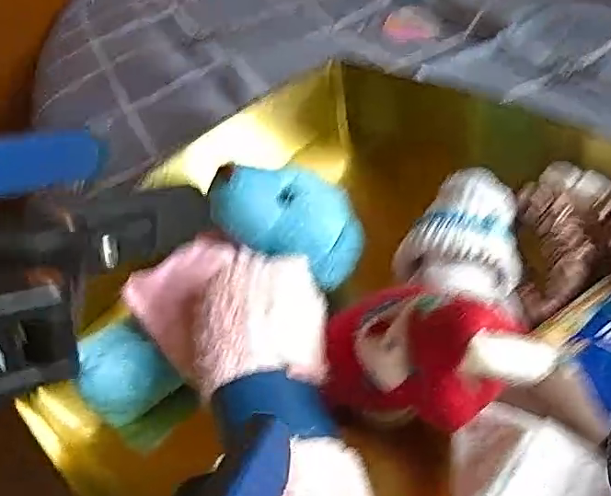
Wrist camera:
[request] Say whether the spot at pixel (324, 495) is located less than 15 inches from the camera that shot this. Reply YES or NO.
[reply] YES
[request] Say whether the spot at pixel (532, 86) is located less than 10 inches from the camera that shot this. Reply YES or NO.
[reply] NO
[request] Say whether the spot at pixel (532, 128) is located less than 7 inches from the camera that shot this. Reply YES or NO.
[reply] NO
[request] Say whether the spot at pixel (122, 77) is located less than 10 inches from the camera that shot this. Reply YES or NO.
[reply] NO
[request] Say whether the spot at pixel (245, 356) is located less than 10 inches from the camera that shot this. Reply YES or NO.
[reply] YES
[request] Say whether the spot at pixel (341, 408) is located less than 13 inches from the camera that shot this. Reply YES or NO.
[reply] YES
